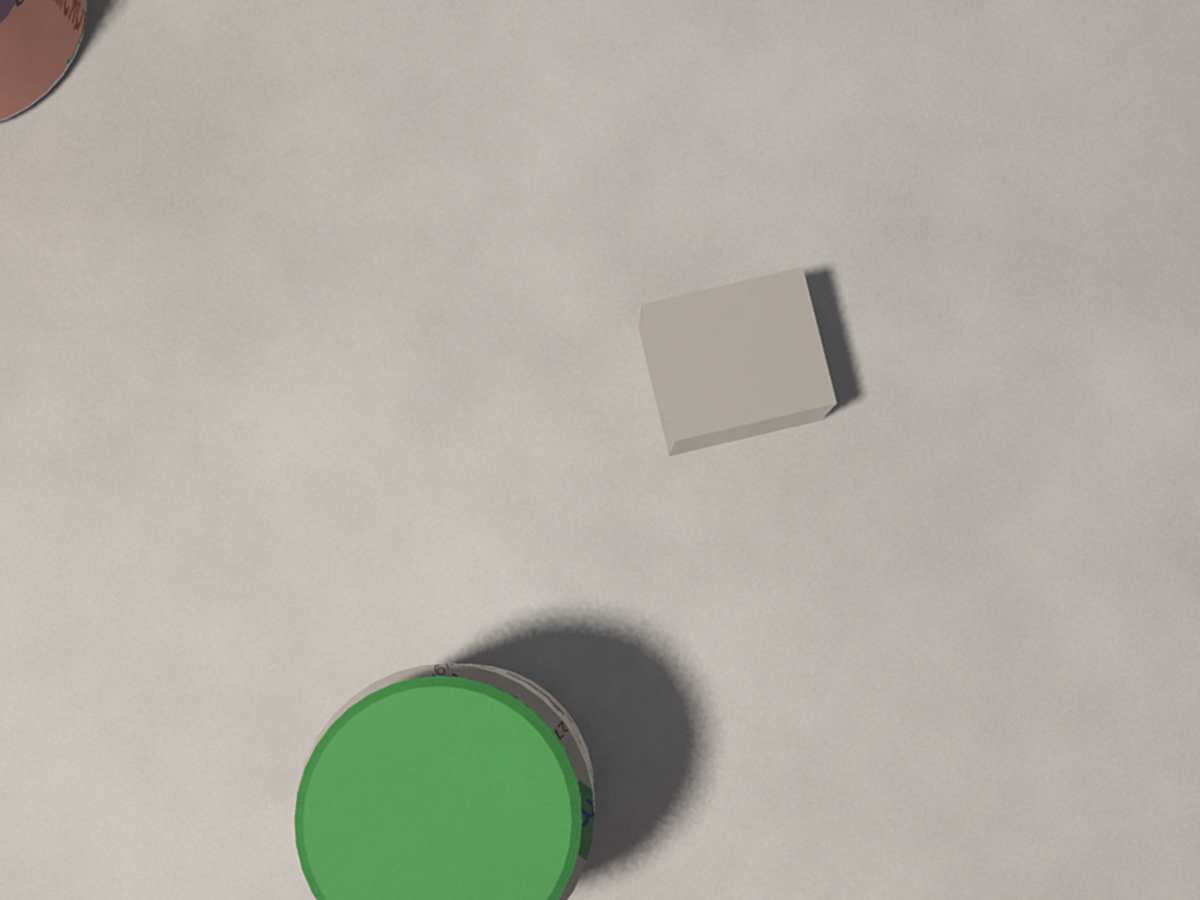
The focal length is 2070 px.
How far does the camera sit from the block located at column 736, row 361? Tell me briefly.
0.482 m from the camera.
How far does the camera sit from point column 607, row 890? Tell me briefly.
0.503 m from the camera.
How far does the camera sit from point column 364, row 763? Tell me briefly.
0.399 m from the camera.
